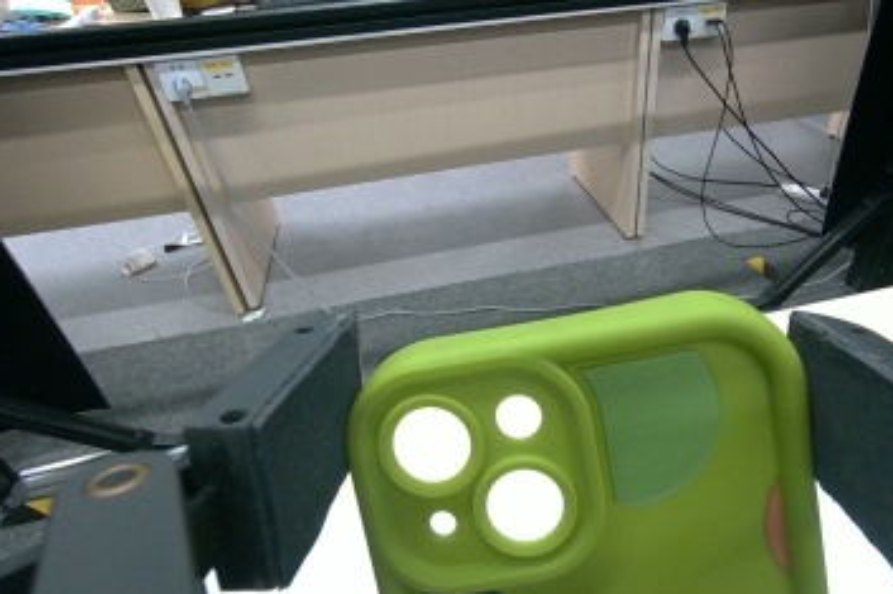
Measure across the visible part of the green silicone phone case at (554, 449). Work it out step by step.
Actual span ≈ 7.5 cm
Opposite edges: (350, 449), (810, 449)
Span in the image = 810 − 350 = 460 px
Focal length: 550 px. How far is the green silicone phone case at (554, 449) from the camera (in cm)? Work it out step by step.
Distance = focal length × actual span ÷ span in the image = 550 × 7.5 ÷ 460 = 9.0 cm
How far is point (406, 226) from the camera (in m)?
1.971
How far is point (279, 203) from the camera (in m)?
2.197
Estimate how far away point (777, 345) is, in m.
0.086
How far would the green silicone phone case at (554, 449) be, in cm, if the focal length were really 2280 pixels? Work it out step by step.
Distance = focal length × actual span ÷ span in the image = 2280 × 7.5 ÷ 460 = 37.2 cm
